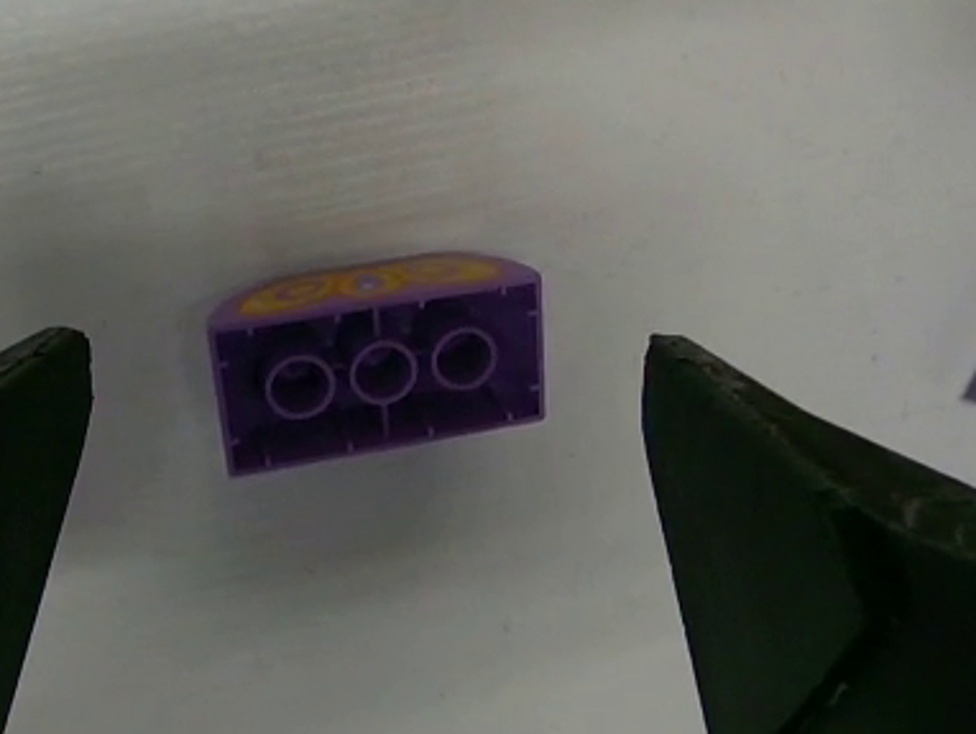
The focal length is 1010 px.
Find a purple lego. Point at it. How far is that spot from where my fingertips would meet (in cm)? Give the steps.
Where the fingertips would meet: at (361, 355), depth ≈ 14.9 cm
Purple lego: at (407, 349), depth ≈ 19.3 cm
Forward = object depth − fingertip depth = 19.3 − 14.9 = 4.4 cm
Right of the fingertips ≈ 0.7 cm
Down from the fingertips ≈ 0.4 cm
Total distance = √(forward² + right² + down²) = √(4.4² + 0.7² + 0.4²) = 4.5 cm
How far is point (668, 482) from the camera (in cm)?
13.5
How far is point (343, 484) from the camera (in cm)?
22.2
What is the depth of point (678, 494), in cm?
12.9
